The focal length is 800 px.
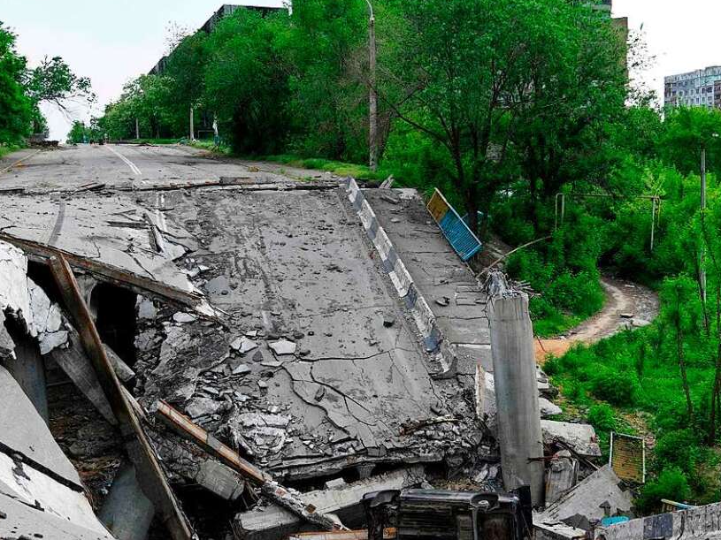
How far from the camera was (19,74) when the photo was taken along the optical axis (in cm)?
3662

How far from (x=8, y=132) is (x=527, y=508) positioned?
32.4 m

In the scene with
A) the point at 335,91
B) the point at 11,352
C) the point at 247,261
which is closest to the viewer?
the point at 11,352

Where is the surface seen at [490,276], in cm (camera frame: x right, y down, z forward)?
(172, 8, 1072)

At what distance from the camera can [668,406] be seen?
40.7ft

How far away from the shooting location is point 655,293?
21647mm

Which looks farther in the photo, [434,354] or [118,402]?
[434,354]

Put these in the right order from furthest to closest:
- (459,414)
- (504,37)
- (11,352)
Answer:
1. (504,37)
2. (459,414)
3. (11,352)

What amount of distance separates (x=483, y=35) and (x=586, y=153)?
4397 mm

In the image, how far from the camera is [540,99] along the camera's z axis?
19113 millimetres

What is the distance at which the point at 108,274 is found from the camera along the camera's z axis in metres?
12.1

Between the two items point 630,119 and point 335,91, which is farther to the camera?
point 335,91

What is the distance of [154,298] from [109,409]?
3183 millimetres

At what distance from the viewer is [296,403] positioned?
11.1 m

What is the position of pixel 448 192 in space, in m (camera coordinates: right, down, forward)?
(2.20, -1.96, 20.35)

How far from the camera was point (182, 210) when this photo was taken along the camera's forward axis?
16.7 metres

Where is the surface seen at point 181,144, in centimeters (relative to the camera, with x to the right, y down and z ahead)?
(-1260, -886, 5631)

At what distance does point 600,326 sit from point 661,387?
421cm

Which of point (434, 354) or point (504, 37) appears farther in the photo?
point (504, 37)

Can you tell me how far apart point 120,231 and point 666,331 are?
10.3 meters

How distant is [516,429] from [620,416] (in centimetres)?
336

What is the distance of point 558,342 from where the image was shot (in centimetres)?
1630

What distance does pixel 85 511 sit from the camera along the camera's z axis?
7.27 metres
